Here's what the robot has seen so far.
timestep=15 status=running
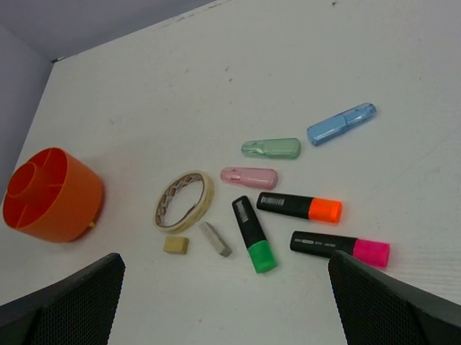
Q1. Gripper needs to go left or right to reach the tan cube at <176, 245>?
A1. left

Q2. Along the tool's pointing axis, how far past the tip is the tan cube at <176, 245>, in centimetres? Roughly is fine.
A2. 19

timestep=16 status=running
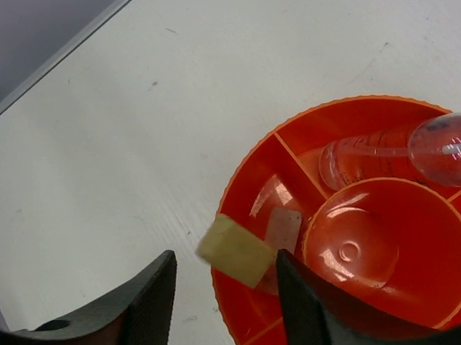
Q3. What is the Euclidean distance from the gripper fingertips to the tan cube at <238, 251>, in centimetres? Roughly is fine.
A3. 2

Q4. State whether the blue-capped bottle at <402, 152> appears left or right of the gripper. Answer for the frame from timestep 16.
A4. right

